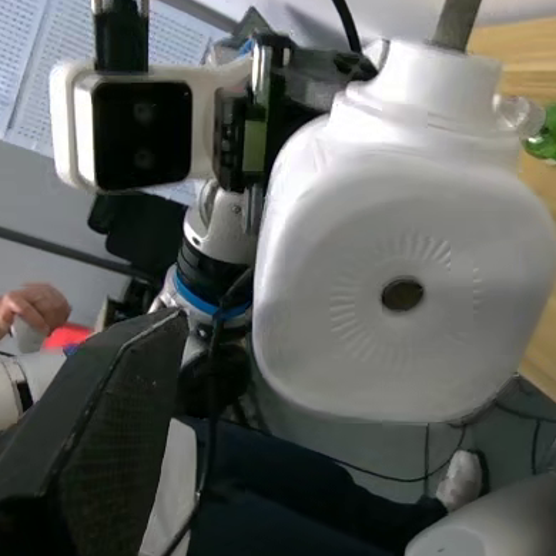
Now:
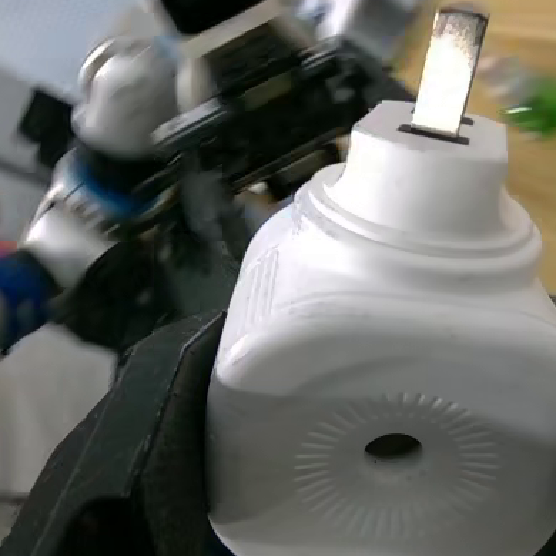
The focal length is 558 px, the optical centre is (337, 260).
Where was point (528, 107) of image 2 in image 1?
[542, 136]
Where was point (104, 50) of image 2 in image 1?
moved
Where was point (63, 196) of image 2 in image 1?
moved
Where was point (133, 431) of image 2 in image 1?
on the gripper
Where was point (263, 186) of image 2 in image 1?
hidden
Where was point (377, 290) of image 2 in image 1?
moved
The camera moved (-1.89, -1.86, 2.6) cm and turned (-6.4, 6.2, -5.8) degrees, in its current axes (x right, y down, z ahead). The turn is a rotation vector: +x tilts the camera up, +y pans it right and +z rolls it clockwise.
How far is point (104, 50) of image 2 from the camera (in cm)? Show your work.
In image 1: it moved, so can't triangulate
Depth by eye ~ 27.8 cm
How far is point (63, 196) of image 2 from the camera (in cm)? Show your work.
In image 1: it moved, so can't triangulate
Depth by eye ~ 32.1 cm
